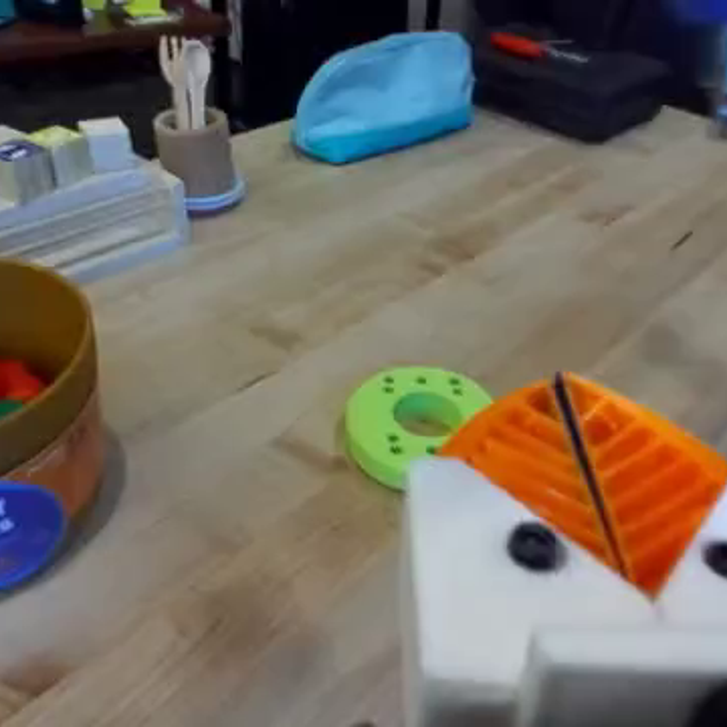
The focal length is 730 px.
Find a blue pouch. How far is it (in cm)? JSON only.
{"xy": [388, 91], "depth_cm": 72.2}
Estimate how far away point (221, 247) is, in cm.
57.1
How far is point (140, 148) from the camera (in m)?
2.796
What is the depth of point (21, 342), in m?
0.370
